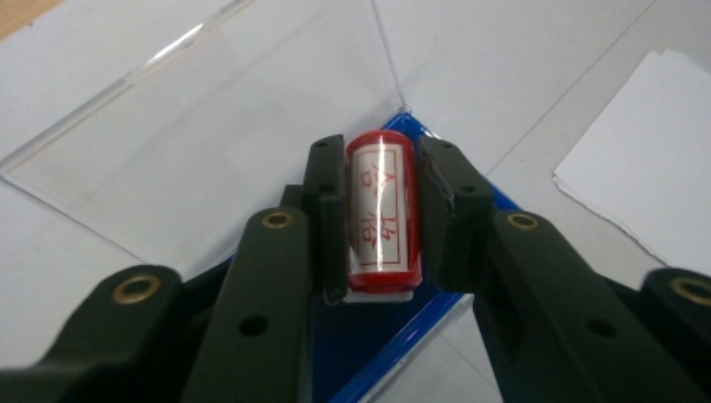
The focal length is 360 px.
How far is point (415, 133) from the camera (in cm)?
18.1
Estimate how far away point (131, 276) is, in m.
0.065
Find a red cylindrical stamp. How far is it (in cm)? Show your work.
Position in the image: (386, 272)
Endpoints: (381, 131), (385, 292)
Span in pixels = sqrt((385 - 381)^2 + (292 - 131)^2) = 161 px
Real span: about 4.7 cm
Distance from the camera = focal length * real span / span in pixels = 360 * 4.7 / 161 = 10.5 cm
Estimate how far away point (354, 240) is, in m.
0.103
